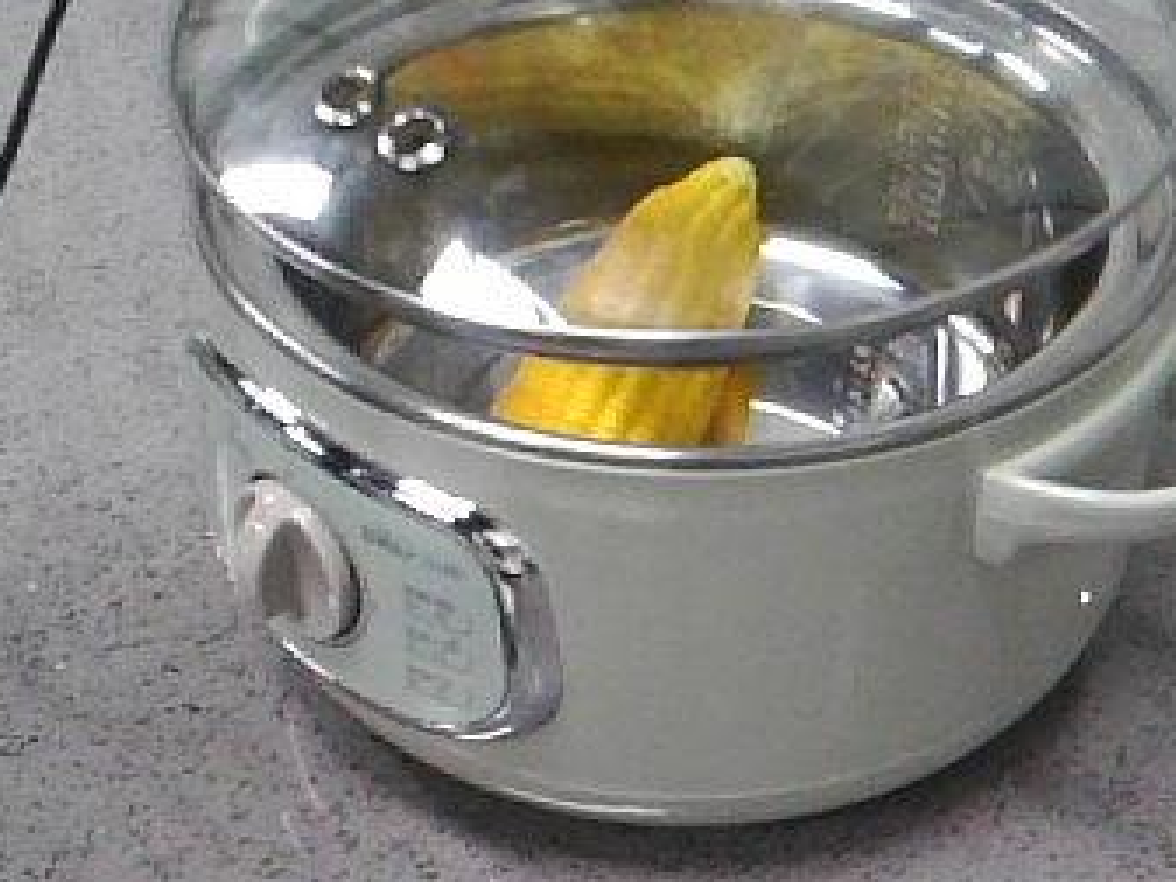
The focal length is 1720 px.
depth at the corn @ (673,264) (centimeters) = 45.6
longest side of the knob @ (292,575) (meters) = 0.038
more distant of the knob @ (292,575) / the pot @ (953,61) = pot
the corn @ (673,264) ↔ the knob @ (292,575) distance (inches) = 5.5
